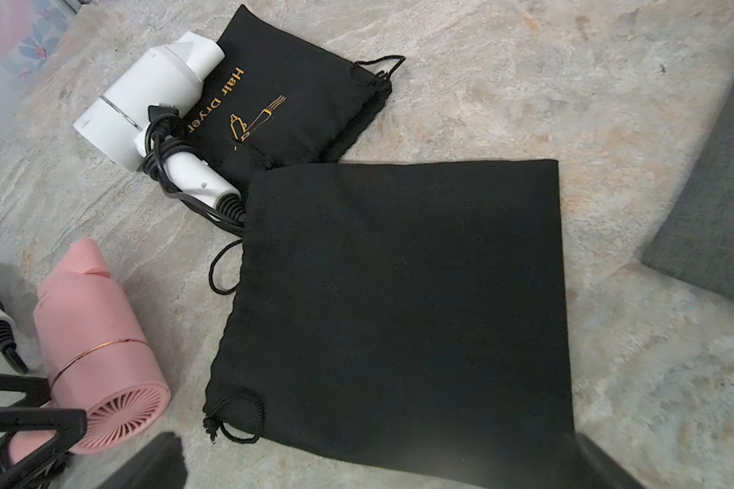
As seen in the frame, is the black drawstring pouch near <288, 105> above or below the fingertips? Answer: In the frame, the black drawstring pouch near <288, 105> is above the fingertips.
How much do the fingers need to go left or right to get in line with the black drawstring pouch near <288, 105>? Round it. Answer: 10 centimeters left to line up with the black drawstring pouch near <288, 105>.
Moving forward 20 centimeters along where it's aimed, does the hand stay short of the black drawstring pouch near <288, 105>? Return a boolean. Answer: True
